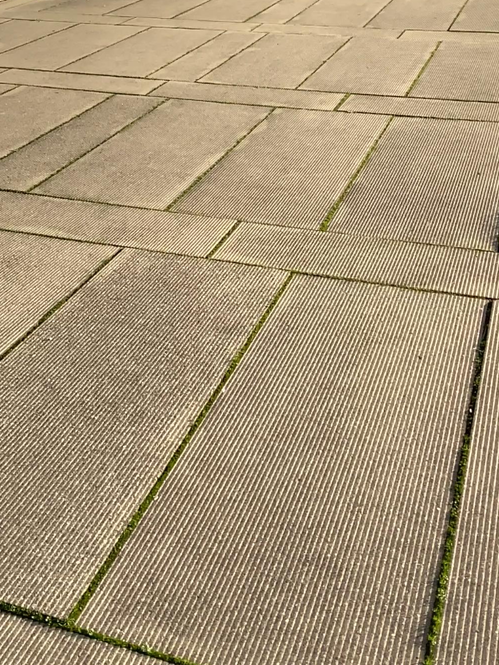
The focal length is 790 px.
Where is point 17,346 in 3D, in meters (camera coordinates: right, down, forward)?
(-0.78, 0.05, 2.68)

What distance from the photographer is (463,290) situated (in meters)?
2.93

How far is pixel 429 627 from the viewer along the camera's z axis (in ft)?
5.63

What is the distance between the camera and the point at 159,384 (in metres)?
2.47

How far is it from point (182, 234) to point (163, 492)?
60.5 inches

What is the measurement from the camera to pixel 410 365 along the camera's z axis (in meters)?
2.54

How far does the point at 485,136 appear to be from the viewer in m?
4.30

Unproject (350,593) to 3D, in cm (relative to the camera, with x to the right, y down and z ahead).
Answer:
(22, 58, 179)

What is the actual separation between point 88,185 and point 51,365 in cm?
155

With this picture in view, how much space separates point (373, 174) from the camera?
3.91 meters

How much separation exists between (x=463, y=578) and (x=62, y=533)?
0.94 metres

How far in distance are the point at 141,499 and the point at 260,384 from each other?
1.99 m

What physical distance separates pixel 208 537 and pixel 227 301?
44.3 inches

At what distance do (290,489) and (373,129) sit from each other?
9.60 ft

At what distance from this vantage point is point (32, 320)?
282cm

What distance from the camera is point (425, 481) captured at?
209 centimetres

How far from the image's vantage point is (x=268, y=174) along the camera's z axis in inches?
155

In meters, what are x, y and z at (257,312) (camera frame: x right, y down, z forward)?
(0.03, -0.07, 2.83)
